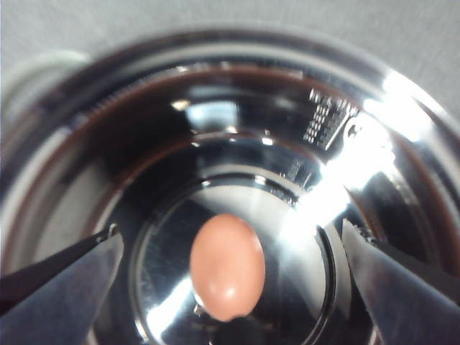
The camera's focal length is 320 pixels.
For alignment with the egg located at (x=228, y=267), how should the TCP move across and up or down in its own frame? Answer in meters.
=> left by 0.004, down by 0.035
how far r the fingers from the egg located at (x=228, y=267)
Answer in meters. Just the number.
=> 0.043
